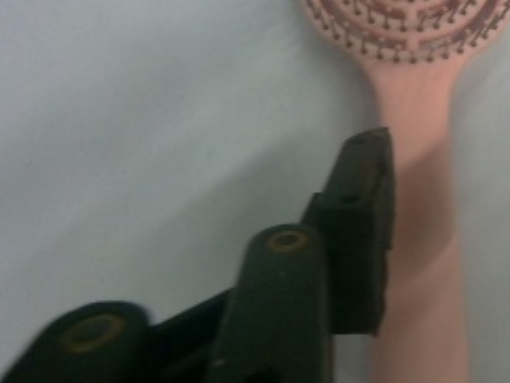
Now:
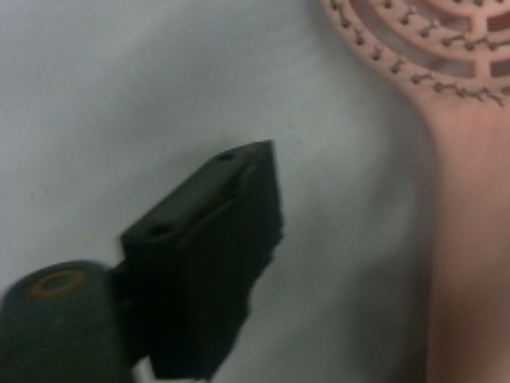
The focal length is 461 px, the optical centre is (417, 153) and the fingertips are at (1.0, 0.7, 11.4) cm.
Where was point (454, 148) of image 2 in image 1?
[389, 99]
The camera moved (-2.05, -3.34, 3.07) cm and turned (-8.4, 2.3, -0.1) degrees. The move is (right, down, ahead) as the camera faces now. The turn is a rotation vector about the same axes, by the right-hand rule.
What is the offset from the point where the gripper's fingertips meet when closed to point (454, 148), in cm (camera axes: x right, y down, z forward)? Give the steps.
In image 1: (389, 99)
Lens distortion: small
With the camera's turn undone = (389, 99) rotated by (8.4, -2.3, 0.1) degrees = (369, 28)
Disparity in y = 28 - 148 = -120 px
Pixels from centre = 28 - 153 = -125 px
Depth = (focal length * move down - pixels from centre * move ahead) / disparity = (461 * (-3.34) - (-125) * 3.07) / (-120) = (-1539.74 - (-383.75)) / (-120) = -1155.99 / (-120) = 9.6 cm
Right of the camera = (x - centre x) * depth / focal length = (454 - 417) * 9.6 / 461 = 0.8 cm
Down from the camera = (y - centre y) * depth / focal length = (148 - 153) * 9.6 / 461 = -0.1 cm
From the fingertips = (right, down, depth) - fingertips = (0.8, -0.1, 9.6) - (1.0, 0.7, 11.4) = (-0.2, -0.8, -1.8) cm
Between the fingers? maybe
